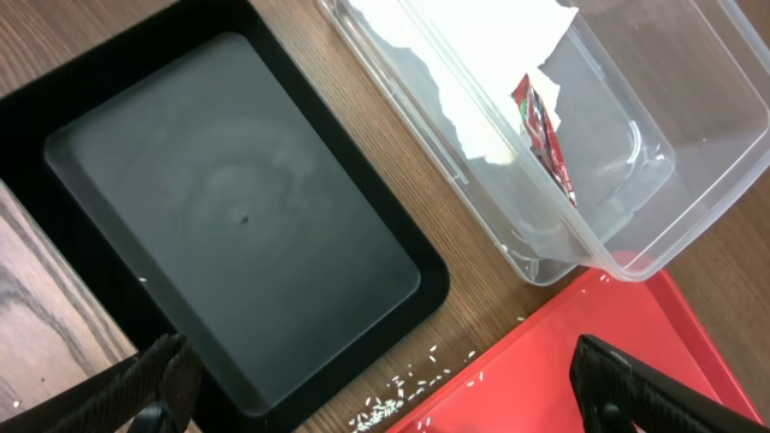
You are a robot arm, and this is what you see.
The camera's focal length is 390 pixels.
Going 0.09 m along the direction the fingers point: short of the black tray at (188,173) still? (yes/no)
yes
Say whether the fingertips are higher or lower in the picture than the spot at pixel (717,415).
higher
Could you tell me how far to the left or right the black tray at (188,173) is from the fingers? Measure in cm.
14.6 cm left
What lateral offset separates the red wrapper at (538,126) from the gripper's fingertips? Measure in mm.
109 mm right
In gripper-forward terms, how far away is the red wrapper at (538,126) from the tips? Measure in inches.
approximately 8.2 in
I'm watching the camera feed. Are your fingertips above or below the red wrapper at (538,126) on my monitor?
below
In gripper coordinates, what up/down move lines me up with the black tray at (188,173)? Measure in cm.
2.5 cm down
